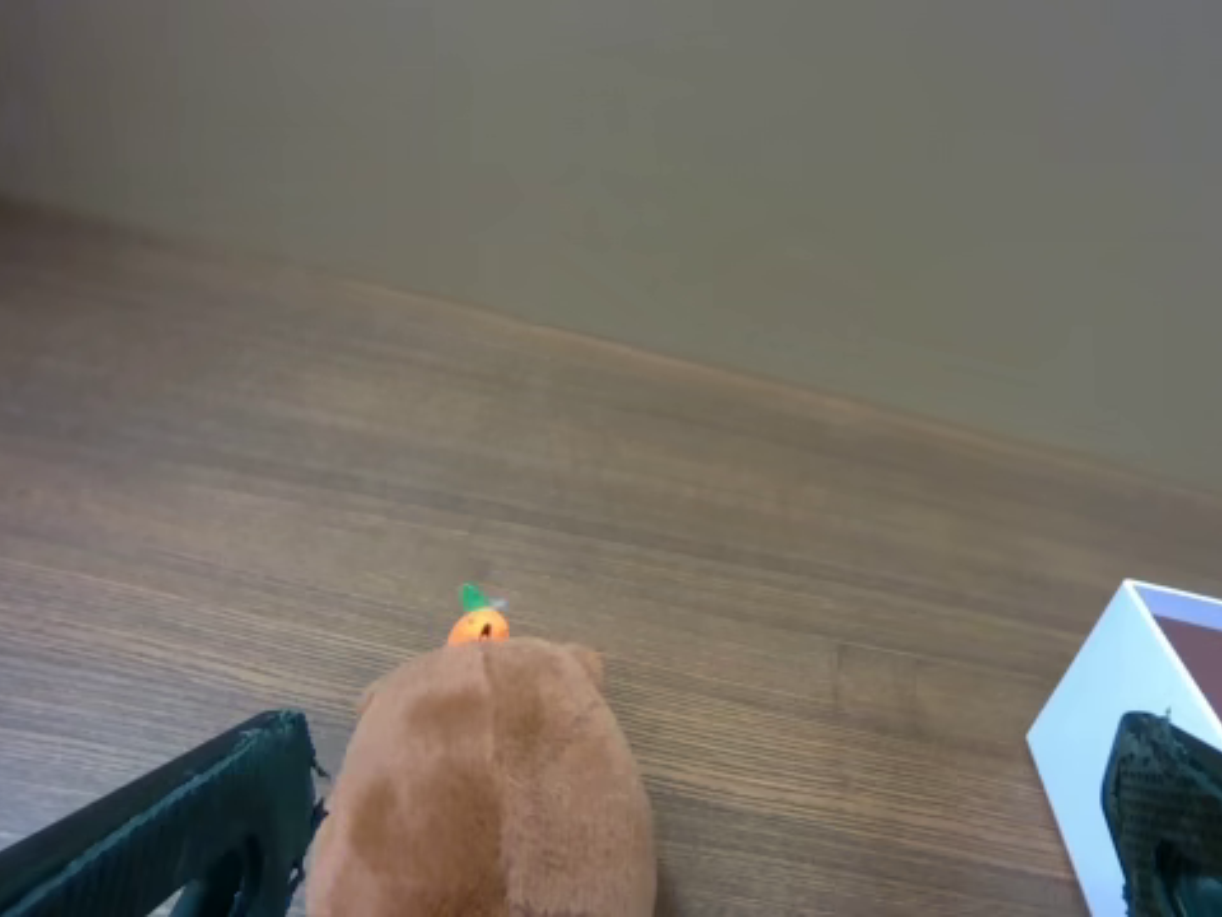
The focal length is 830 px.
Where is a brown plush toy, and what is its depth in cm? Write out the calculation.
Position in the image: (490, 806)
Edges: (339, 776), (637, 776)
Apparent size = 637 - 339 = 298 px
Physical size ≈ 7.4 cm
Depth = focal length · physical size / apparent size = 830 · 7.4 / 298 = 20.6 cm
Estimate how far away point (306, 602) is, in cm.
32.8
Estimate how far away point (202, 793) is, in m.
0.075
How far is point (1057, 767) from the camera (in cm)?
33.0
